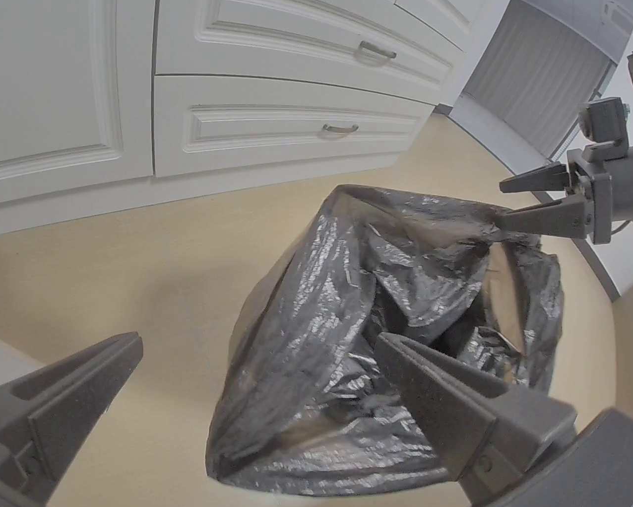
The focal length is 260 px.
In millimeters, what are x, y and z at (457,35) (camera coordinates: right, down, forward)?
(399, -527, 494)

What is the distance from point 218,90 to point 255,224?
26.8 cm

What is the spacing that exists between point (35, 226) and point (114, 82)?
0.312 metres

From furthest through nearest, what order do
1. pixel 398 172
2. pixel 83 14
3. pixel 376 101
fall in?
pixel 398 172 → pixel 376 101 → pixel 83 14

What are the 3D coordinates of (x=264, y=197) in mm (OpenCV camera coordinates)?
(-115, -124, 560)

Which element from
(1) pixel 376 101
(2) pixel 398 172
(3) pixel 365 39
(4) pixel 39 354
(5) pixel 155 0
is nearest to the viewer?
(5) pixel 155 0

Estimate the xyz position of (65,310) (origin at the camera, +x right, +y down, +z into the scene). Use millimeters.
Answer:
(-355, 101, 264)

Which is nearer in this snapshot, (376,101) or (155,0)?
(155,0)

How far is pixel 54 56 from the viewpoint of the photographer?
13.2cm

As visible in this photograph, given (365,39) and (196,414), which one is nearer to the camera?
(196,414)

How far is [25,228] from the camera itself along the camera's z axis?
0.872ft

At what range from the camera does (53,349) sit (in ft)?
0.758

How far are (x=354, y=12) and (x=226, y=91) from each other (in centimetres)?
25.4

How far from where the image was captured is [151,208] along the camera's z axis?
419 mm

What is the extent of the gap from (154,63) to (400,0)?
1.462 feet

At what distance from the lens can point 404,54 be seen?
1.499ft

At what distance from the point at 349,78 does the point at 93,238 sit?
564mm

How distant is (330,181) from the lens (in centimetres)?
70.1

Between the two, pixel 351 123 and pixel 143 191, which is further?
pixel 351 123

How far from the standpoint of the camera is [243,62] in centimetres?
29.4

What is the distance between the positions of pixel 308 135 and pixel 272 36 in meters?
0.238

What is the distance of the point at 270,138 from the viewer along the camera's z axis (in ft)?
1.492

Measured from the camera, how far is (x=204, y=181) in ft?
1.481
